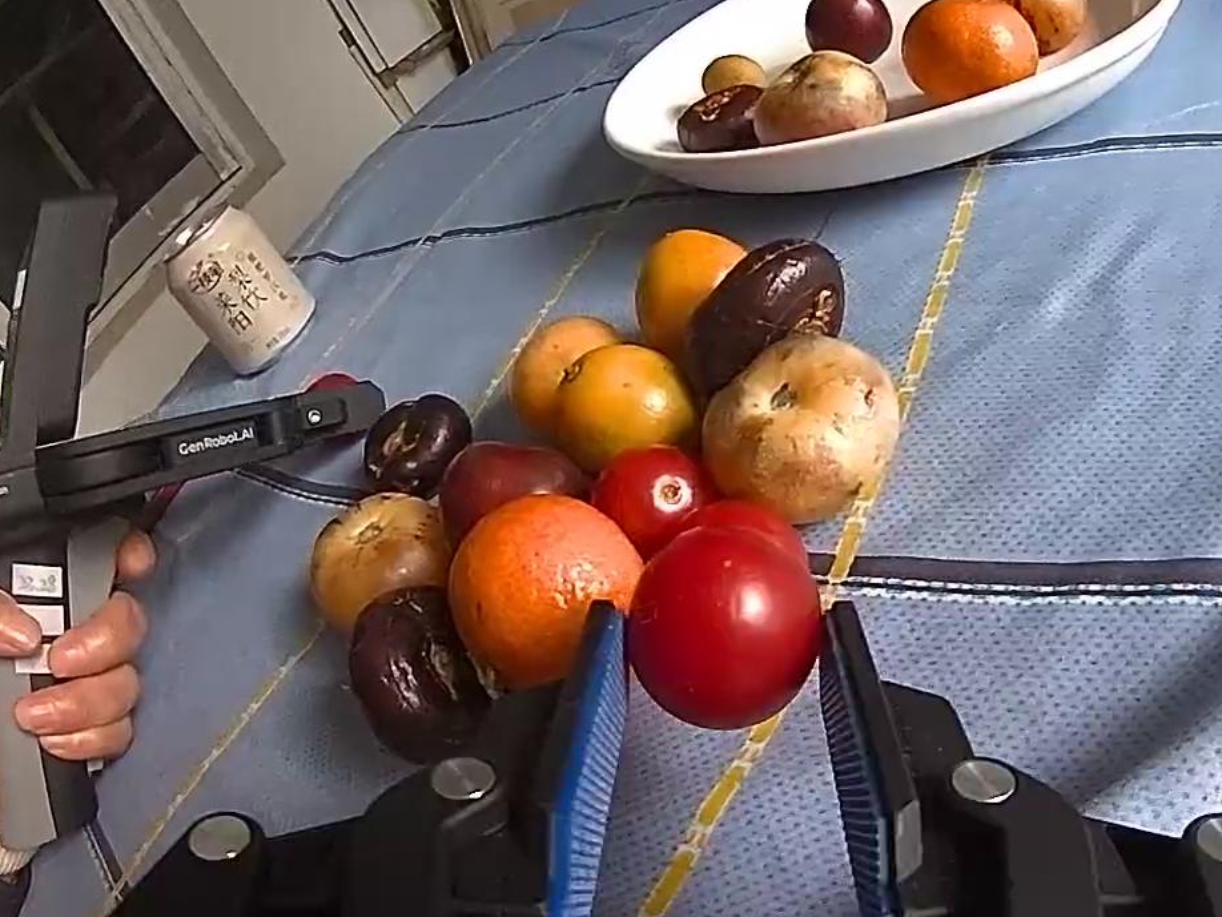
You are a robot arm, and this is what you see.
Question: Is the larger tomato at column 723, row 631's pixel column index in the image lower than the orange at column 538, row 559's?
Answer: no

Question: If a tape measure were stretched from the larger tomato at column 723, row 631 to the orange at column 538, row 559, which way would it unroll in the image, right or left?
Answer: left

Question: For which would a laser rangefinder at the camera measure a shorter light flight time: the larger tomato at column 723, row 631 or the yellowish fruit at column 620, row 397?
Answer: the larger tomato

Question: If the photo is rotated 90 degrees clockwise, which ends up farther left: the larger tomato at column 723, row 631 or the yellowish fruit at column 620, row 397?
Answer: the larger tomato

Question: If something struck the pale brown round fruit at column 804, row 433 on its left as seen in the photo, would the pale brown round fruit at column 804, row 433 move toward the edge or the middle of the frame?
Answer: the edge

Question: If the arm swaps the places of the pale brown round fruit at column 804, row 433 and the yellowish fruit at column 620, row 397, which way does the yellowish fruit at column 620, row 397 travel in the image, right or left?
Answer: right

